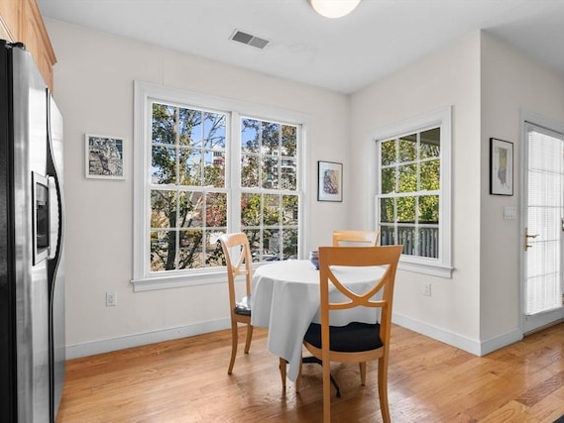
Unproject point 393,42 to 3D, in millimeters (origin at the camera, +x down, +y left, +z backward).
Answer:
(-1523, -996, -2935)

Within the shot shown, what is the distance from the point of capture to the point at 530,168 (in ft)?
10.8

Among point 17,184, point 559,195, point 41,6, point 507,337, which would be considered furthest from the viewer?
point 559,195

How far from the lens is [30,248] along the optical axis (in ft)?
4.15

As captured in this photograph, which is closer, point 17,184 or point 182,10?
point 17,184

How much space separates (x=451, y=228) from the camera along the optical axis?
300cm

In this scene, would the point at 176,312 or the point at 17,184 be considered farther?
the point at 176,312

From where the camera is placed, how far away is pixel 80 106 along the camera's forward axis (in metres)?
2.64

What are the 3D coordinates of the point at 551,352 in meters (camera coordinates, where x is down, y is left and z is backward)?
(1.20, -2.30, -2.82)

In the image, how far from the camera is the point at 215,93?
3.25m

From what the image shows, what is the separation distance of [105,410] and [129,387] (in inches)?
9.9

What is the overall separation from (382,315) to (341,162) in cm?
261

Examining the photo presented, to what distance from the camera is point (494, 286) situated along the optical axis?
9.50ft

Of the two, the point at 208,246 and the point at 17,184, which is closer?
the point at 17,184

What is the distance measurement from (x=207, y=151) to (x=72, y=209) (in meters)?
1.32

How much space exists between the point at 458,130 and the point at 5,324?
336 centimetres

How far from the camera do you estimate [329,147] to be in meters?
4.03

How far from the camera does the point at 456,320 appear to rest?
9.62ft

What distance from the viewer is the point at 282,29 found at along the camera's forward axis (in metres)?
2.70

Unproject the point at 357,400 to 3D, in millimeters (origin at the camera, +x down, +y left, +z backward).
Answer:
(1179, -468, -2030)

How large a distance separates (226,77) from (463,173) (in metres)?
2.44

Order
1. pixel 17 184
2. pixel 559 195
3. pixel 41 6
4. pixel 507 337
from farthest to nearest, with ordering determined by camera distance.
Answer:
pixel 559 195 → pixel 507 337 → pixel 41 6 → pixel 17 184

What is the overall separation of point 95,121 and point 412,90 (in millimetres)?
3036
